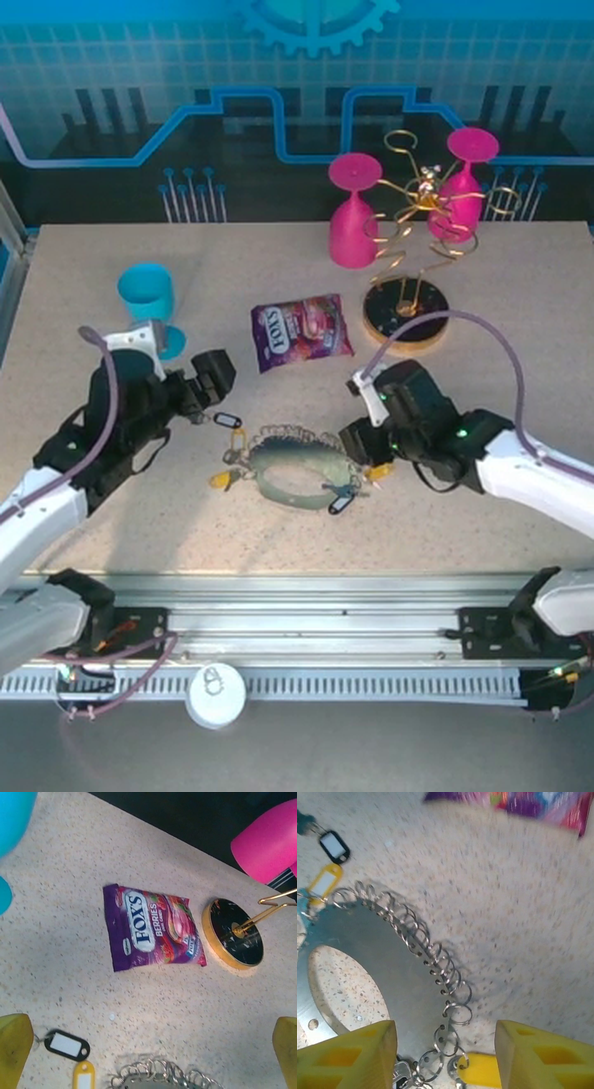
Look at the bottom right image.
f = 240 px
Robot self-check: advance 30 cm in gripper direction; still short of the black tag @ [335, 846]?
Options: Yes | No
No
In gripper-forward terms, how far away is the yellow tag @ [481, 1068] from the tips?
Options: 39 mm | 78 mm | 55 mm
55 mm
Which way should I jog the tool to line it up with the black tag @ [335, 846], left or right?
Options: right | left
left
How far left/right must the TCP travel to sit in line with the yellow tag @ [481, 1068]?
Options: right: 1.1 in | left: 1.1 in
right: 1.1 in
